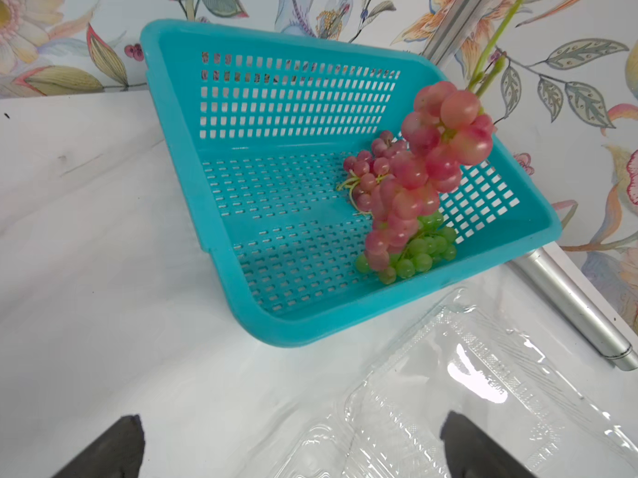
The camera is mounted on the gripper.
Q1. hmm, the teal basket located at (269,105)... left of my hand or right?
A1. left

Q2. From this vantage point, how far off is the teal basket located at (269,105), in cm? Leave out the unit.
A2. 33.1

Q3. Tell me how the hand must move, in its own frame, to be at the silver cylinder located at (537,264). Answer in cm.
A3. right: 31.1, then down: 9.8, then forward: 28.9

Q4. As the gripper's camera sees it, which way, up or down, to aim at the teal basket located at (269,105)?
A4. up

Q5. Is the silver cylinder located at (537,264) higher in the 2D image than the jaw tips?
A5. yes

